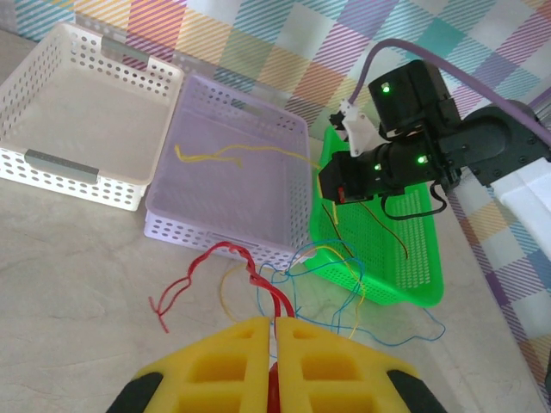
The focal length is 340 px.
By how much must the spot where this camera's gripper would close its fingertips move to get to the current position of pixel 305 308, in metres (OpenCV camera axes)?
(0.055, 0.127, 0.450)

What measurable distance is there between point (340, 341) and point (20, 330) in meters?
0.419

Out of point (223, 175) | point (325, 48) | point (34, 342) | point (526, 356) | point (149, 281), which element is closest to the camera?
point (34, 342)

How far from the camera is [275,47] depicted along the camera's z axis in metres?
0.668

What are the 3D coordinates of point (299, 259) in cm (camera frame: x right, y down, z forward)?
(4.4, 8.0, 52.3)

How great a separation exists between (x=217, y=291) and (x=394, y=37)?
59.3cm

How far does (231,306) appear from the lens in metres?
0.487

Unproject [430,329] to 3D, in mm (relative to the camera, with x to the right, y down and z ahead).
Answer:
(306, 232, 640)

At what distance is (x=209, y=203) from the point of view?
0.574 metres

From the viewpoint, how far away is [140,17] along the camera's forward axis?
60.2cm

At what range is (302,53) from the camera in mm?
683

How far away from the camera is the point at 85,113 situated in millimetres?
563

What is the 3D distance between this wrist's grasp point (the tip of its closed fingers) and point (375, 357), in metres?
0.032

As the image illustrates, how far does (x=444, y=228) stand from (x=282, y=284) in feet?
1.785

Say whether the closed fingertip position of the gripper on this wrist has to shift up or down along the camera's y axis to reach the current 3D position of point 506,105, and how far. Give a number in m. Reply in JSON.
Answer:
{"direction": "up", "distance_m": 0.125}

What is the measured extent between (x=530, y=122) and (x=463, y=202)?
81.2 centimetres

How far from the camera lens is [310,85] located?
744mm

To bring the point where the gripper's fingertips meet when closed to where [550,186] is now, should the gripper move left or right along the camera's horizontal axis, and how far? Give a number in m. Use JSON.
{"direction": "right", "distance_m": 0.243}

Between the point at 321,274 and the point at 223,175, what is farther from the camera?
the point at 223,175

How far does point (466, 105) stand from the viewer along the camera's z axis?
82.0 centimetres

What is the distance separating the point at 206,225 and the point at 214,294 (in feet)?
0.349

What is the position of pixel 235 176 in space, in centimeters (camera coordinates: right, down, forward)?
(-6.6, -5.8, 63.7)

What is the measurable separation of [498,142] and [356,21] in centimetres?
45.6

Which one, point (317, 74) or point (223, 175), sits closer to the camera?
point (223, 175)

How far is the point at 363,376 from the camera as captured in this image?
62 mm

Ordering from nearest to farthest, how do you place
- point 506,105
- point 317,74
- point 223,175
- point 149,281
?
point 506,105
point 149,281
point 223,175
point 317,74

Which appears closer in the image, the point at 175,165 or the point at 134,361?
the point at 134,361
